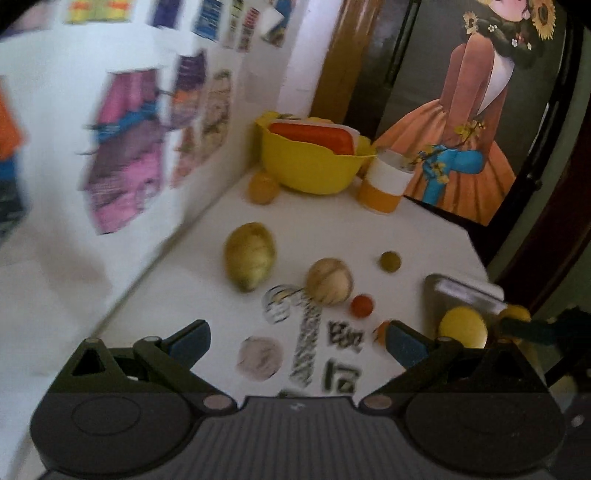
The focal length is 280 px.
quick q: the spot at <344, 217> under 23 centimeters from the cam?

Nope.

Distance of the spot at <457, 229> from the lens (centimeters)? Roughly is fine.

Approx. 55 centimeters.

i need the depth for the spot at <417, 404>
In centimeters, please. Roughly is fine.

Approx. 5 centimeters.

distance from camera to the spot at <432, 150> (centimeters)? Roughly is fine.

Approx. 40 centimeters.

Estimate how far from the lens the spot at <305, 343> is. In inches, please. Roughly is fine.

Approx. 9 inches.

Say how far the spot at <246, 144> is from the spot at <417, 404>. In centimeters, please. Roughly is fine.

Approx. 44 centimeters.

